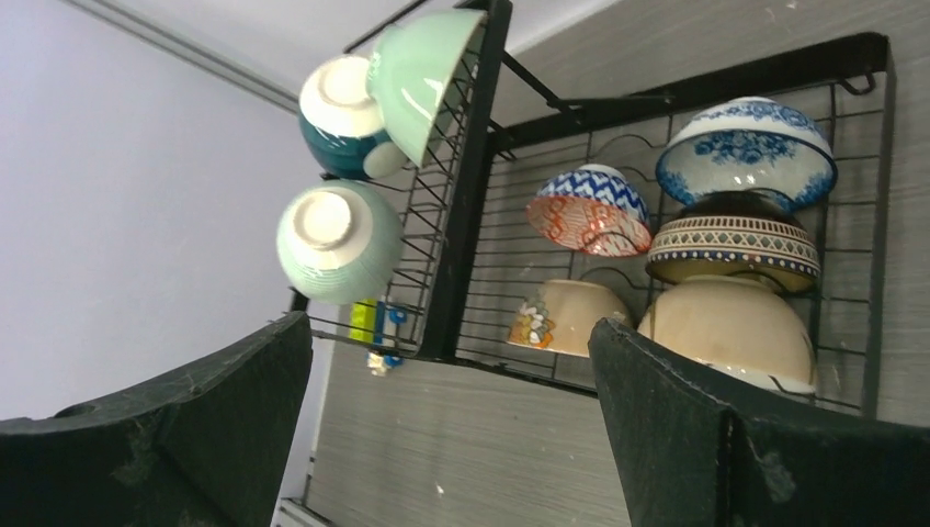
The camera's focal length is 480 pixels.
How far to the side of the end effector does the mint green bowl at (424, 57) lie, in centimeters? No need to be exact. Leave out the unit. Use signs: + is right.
-2

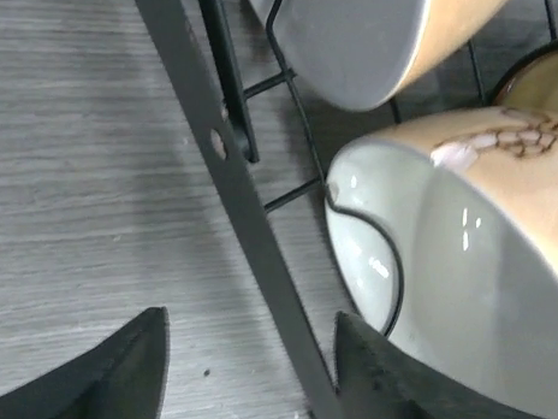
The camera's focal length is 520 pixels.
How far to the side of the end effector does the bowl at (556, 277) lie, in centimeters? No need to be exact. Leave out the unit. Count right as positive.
6

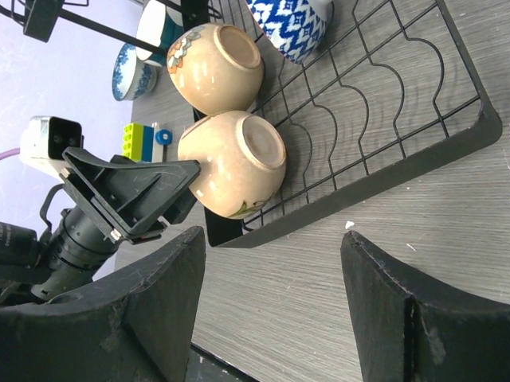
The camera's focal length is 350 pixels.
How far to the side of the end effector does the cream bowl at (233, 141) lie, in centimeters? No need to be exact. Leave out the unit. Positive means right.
-4

